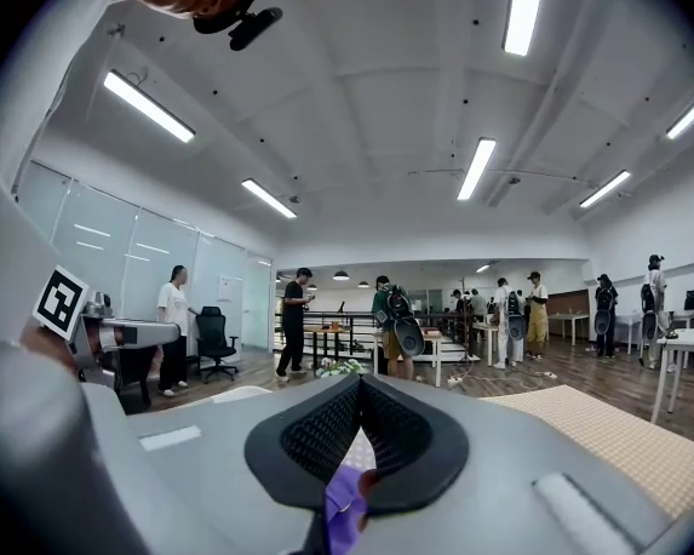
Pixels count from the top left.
What depth would a depth sensor at the camera report for the spot at column 253, row 376? Answer: ~8.3 feet
How far away from the viewer does the spot at column 448, row 376 sit? Answer: ~7.7 feet
Find which of the spot at column 363, row 176 and the spot at column 463, row 372 lies farther from the camera. Answer: the spot at column 363, row 176
i need the depth for the spot at column 465, row 370 Answer: ~8.1 feet
Determine whether the spot at column 246, row 307 or the spot at column 376, row 149 is closer to the camera. Answer: the spot at column 376, row 149
Report the point-to-point distance between the spot at column 363, row 176 and the spot at column 465, row 370. Answer: ~12.8 feet
